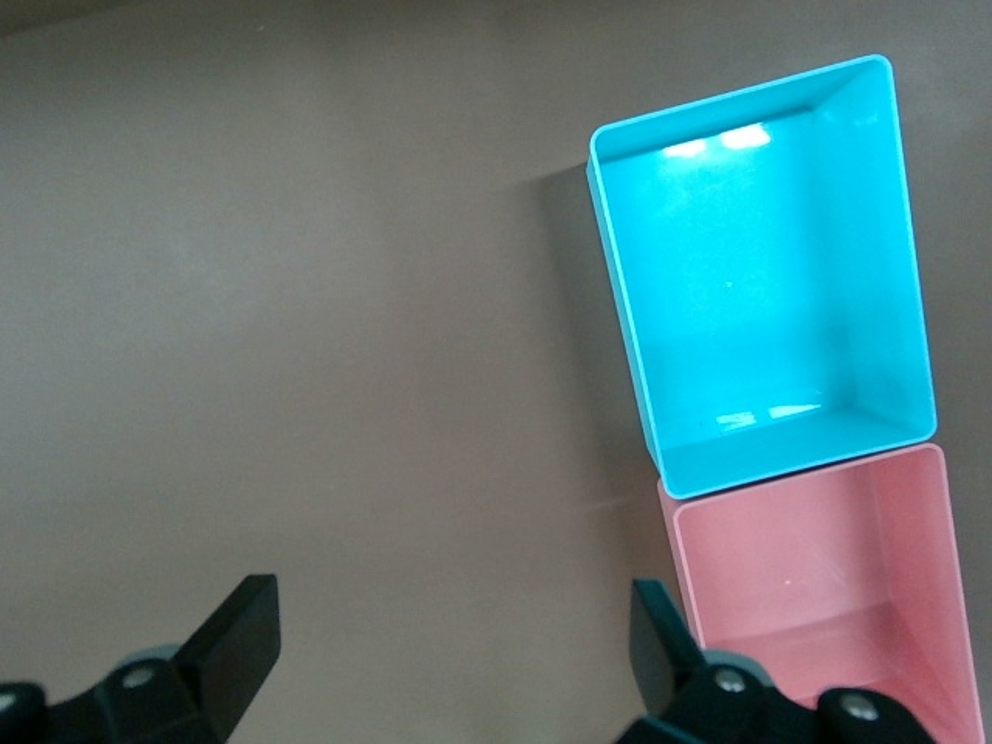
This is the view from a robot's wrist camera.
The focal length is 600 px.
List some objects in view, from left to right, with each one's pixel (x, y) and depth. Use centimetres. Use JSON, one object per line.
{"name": "blue plastic bin", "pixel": [758, 241], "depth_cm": 58.2}
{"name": "pink plastic bin", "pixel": [843, 574], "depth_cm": 64.1}

